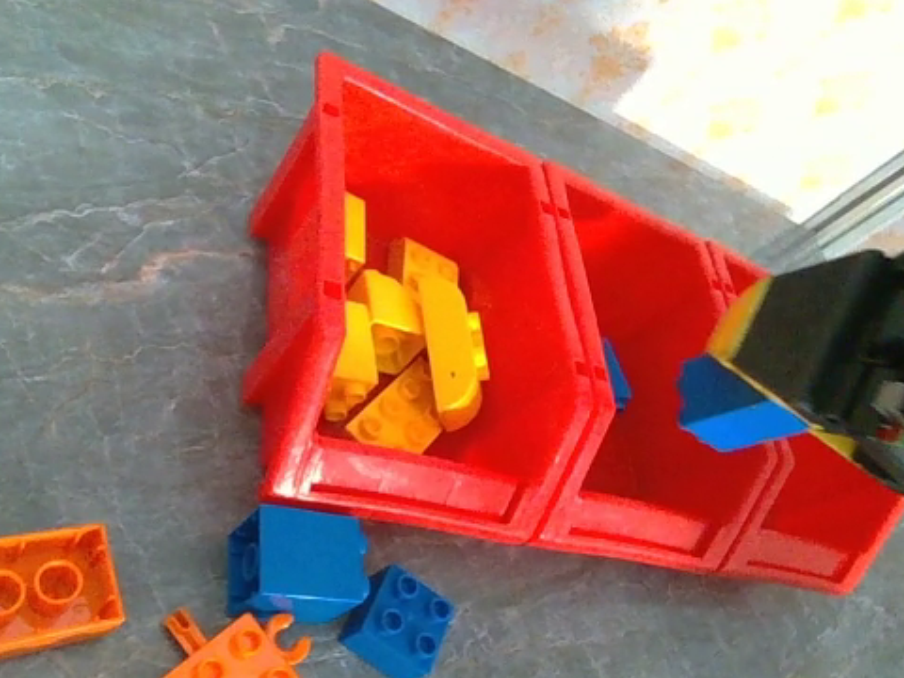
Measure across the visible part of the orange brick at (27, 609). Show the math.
Physical size ≈ 3.4 cm
Edge pixels: (15, 535), (34, 650)
Size in pixels = √((34 − 15)² + (650 − 535)²) = 117 px
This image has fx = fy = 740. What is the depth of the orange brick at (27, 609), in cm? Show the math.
Distance from the camera = focal length × physical size / size in pixels = 740 × 3.4 / 117 = 21.5 cm
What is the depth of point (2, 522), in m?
0.237
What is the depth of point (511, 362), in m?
0.331
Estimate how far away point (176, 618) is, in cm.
25.0
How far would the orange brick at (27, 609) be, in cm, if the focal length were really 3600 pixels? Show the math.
Distance from the camera = focal length × physical size / size in pixels = 3600 × 3.4 / 117 = 104.6 cm
